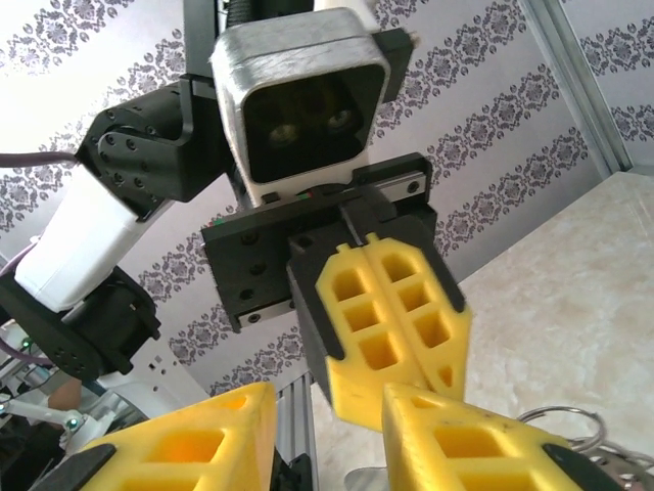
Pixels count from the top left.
From this vantage point, how far off is the spot at (x=224, y=410) in inches? A rough figure will do. Answer in a sentence. The spot at (x=224, y=410) lies at roughly 3 inches from the camera.
Checking: how far is the spot at (x=185, y=343) from the spot at (x=224, y=410) in inches? A rough figure will do. Answer in a sentence. A string stretched from the spot at (x=185, y=343) to the spot at (x=224, y=410) would measure 31 inches.
Where along the depth axis is the spot at (x=242, y=247), counting from the camera in inches? A rough figure will do. Answer in a sentence. Seen from the camera, the spot at (x=242, y=247) lies at a depth of 6 inches.
Does the spot at (x=539, y=360) appear closer to the camera than the spot at (x=308, y=186) in this picture? (Y/N) N
